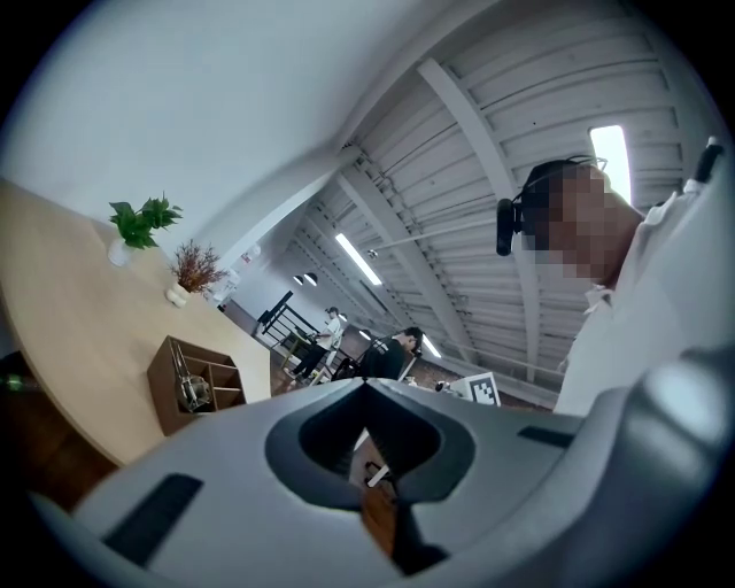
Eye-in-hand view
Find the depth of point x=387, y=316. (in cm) 473.2 cm.
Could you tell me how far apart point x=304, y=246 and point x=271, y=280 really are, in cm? 127.9 cm.
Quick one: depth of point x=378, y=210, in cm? 221.2 cm.
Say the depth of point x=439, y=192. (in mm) 1728 mm.
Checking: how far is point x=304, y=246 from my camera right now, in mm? 4462 mm.
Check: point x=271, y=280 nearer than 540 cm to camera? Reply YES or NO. YES.
